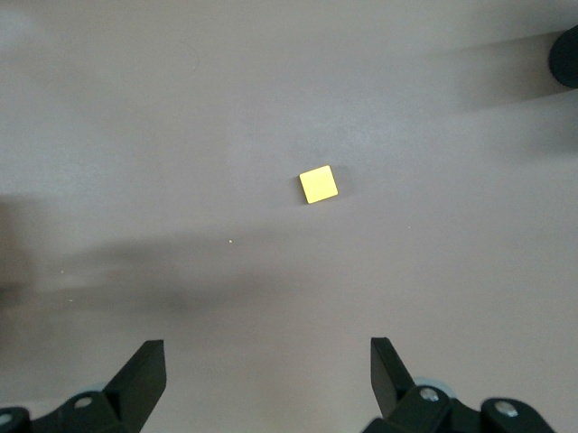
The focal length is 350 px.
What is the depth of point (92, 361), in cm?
64.7
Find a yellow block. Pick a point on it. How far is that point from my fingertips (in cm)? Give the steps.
Where the fingertips would meet: at (268, 345), depth ≈ 16.4 cm
Yellow block: at (319, 185), depth ≈ 55.2 cm
Ahead = object depth − fingertip depth = 55.2 − 16.4 = 38.8 cm
Right of the fingertips ≈ 5.5 cm
Down from the fingertips ≈ -11.1 cm
Distance = √(ahead² + right² + down²) = √(38.8² + 5.5² + (-11.1)²) = 40.7 cm
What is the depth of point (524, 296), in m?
0.610
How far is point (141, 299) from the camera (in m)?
0.629
